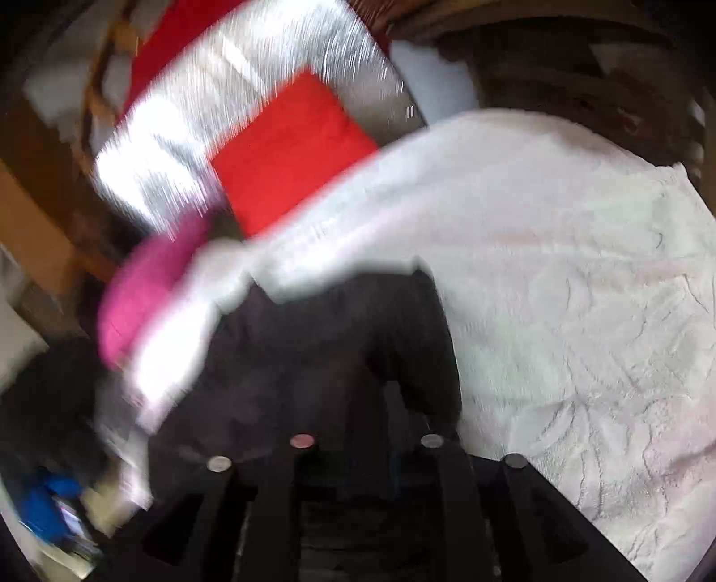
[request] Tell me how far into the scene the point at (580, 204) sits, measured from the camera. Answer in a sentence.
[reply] The point at (580, 204) appears at a camera distance of 18.1 centimeters.
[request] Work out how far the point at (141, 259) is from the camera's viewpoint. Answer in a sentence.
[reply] In this image, the depth of the point at (141, 259) is roughly 49.5 centimeters.
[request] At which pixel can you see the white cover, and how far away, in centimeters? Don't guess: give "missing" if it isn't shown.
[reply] (581, 291), 15.4 centimeters
